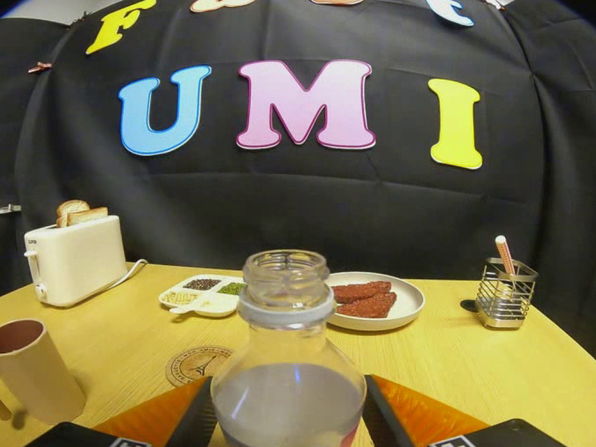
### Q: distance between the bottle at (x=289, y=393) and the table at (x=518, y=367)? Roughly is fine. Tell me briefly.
330 millimetres

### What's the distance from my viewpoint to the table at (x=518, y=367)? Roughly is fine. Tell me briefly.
230 millimetres or so.

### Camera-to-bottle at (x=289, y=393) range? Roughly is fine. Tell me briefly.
Depth: 88 millimetres.

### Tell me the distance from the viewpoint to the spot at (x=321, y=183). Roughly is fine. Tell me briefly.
Somewhere near 693 millimetres.

